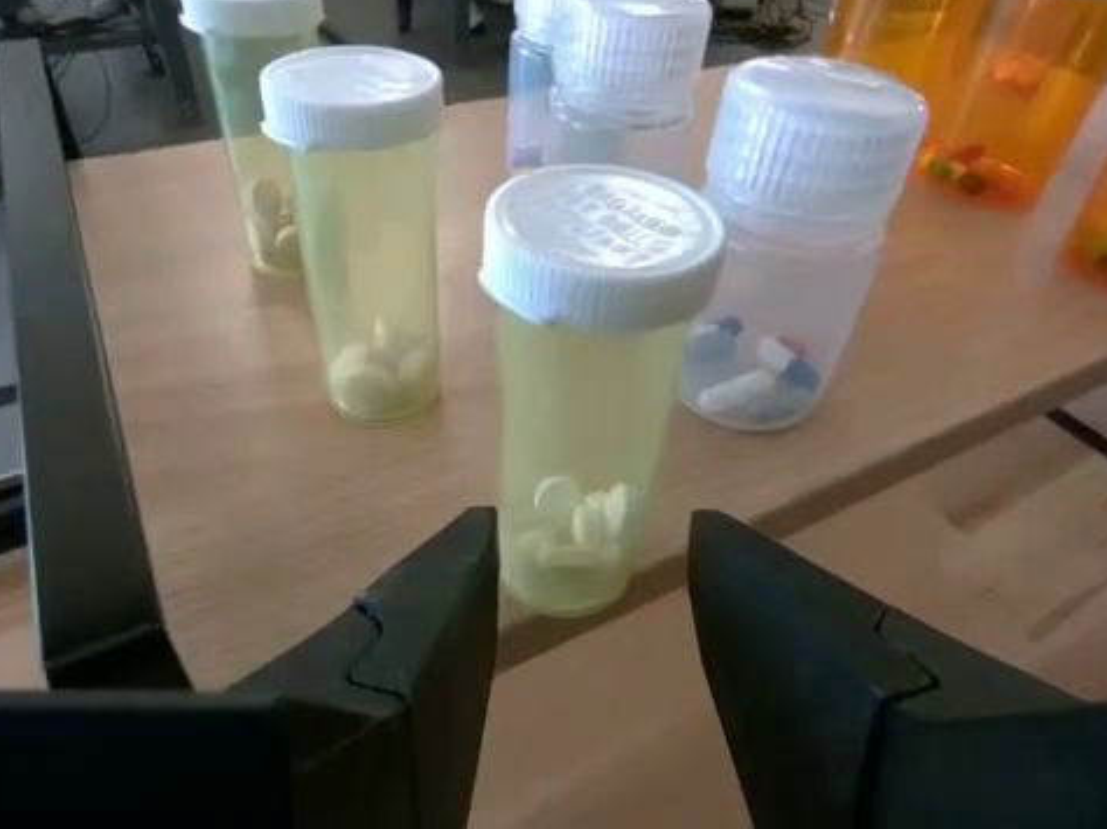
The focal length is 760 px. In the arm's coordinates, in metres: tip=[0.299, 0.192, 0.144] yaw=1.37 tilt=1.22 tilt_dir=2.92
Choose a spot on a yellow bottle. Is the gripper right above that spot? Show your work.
Yellow bottle: at (589, 388)
Going straight down, the gripper lands at: (607, 547)
Error right in the picture ≈ -0.005 m
Error up in the picture ≈ 0.003 m
Picture right, in the arm's axes = (cos(yaw), sin(yaw)) = (cos(1.37), sin(1.37)) = (0.199, 0.980)
Picture up, in the arm's axes = (-sin(yaw), cos(yaw)) = (-0.980, 0.199)
Move = error right × picture right + error up × picture up = -0.005 × (0.199, 0.980) + 0.003 × (-0.980, 0.199) = (-0.004, -0.004) m
New position = tip + move = (0.299, 0.192) + (-0.004, -0.004) = (0.295, 0.188) m
Length of the move = √((-0.004)² + (-0.004)²) = 0.006 m
Lined up (within 0.02 m)? 0.006 < 0.02, so yes
